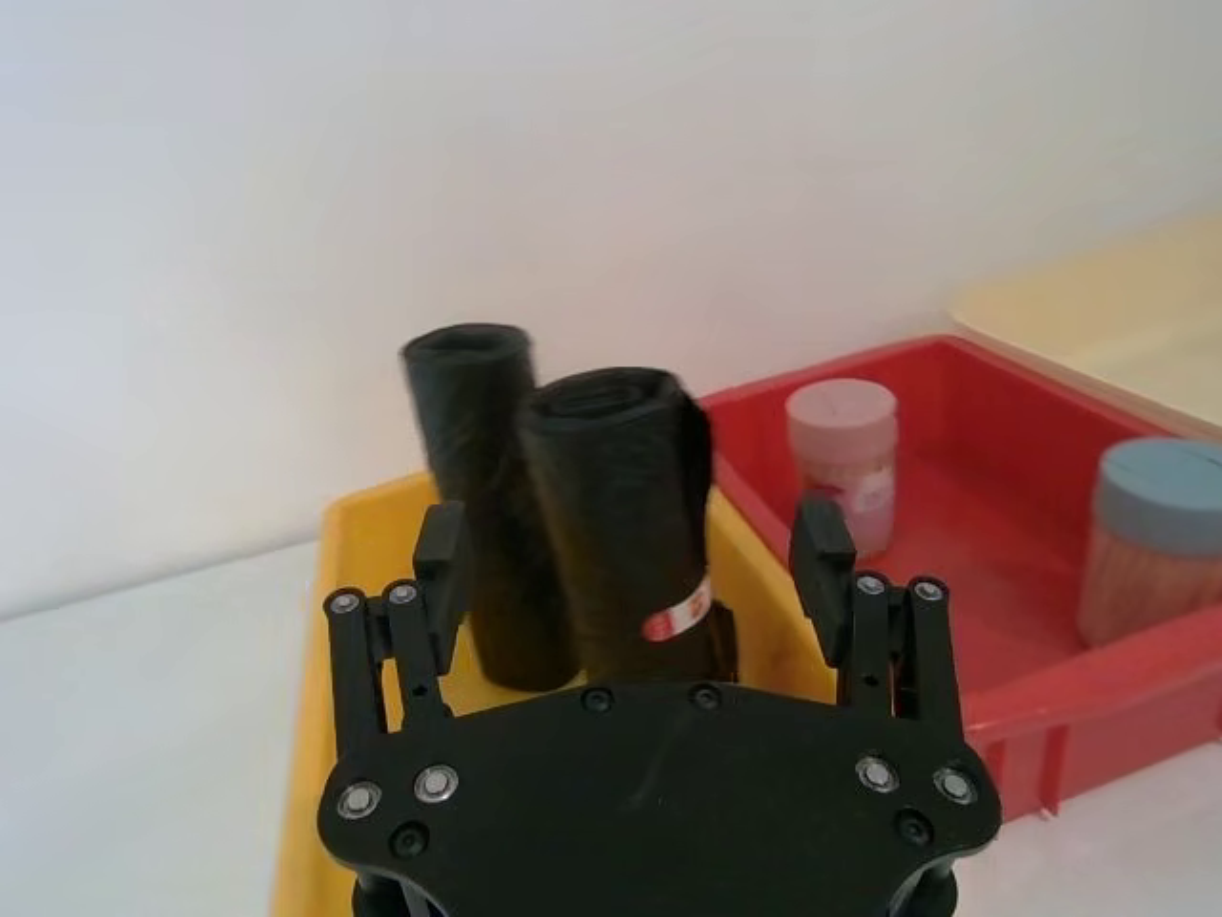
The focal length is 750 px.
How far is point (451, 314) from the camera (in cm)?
44.7
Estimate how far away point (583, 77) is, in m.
0.423
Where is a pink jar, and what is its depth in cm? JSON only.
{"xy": [842, 419], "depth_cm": 36.6}
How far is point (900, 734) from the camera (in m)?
0.114
